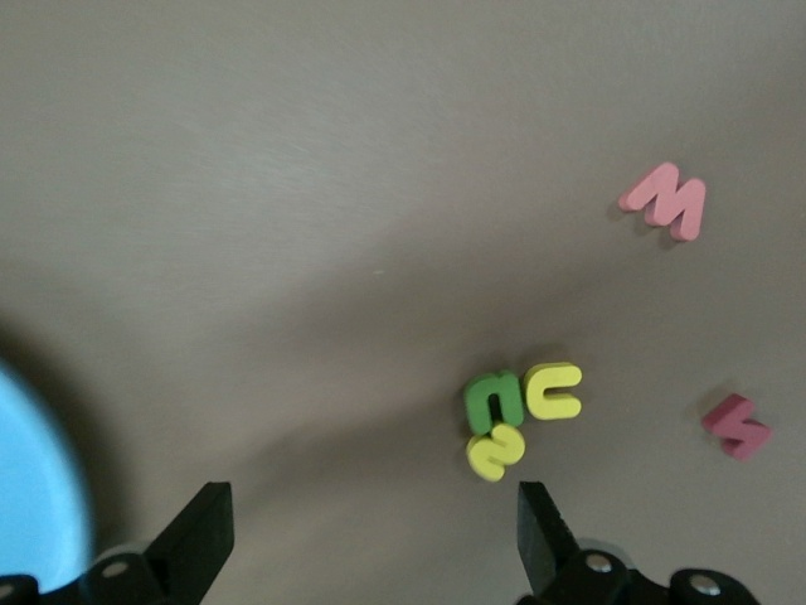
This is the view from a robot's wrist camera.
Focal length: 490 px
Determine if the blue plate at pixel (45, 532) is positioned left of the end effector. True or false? true
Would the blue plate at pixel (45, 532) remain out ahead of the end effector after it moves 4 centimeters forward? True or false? false
